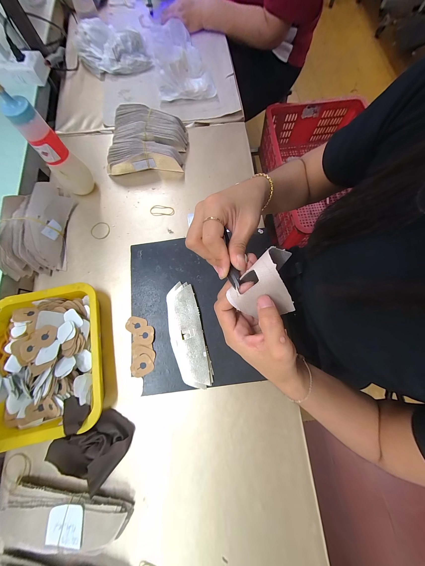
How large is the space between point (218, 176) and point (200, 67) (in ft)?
1.14

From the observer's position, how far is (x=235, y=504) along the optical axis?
0.31 metres

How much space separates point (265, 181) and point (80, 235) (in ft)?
1.41

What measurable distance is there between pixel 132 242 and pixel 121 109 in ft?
1.14

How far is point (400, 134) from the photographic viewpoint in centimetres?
18.2

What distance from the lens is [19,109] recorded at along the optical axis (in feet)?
1.00

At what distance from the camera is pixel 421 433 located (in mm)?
186

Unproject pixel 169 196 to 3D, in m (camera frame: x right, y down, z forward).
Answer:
(-0.108, -0.215, 0.465)

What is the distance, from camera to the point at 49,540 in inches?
10.90

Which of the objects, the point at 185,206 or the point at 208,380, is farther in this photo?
the point at 185,206

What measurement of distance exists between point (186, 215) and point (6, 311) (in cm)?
41.1

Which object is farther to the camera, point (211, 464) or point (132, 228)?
point (132, 228)

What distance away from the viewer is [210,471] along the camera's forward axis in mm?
324

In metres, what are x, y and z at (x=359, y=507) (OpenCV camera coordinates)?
(0.740, 1.133, 0.942)

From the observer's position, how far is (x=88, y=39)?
53.7 centimetres

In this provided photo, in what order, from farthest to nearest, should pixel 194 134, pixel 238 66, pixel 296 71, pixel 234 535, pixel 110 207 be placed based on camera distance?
1. pixel 296 71
2. pixel 238 66
3. pixel 194 134
4. pixel 110 207
5. pixel 234 535

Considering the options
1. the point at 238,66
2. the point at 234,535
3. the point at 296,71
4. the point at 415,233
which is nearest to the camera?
the point at 415,233

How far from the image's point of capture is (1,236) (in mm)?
358

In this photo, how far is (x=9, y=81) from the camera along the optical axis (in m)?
0.51

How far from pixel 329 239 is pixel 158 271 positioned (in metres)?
0.31

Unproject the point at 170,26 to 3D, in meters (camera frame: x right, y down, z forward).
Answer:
(-0.124, -0.753, 0.548)

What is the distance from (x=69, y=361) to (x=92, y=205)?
1.173 feet

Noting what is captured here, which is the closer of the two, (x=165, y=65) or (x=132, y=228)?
(x=132, y=228)
